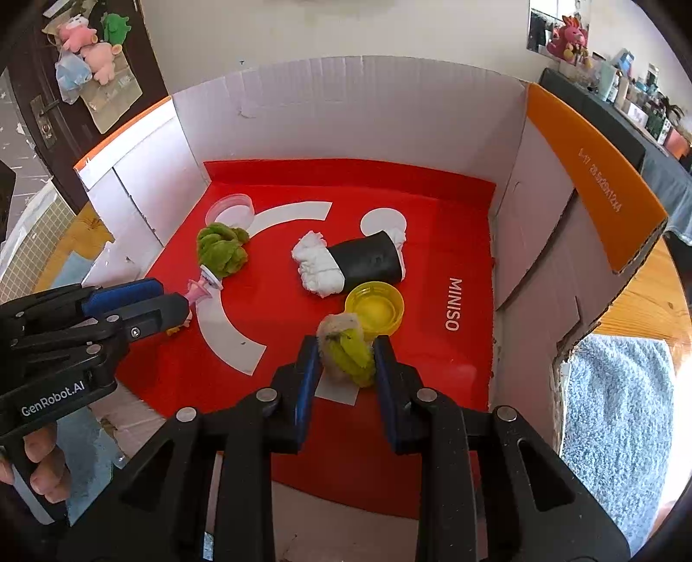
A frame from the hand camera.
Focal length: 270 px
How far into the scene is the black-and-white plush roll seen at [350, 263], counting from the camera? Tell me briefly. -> That's 5.7 inches.
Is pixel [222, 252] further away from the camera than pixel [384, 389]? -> Yes
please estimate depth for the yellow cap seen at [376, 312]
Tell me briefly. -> The depth is 5.6 inches.
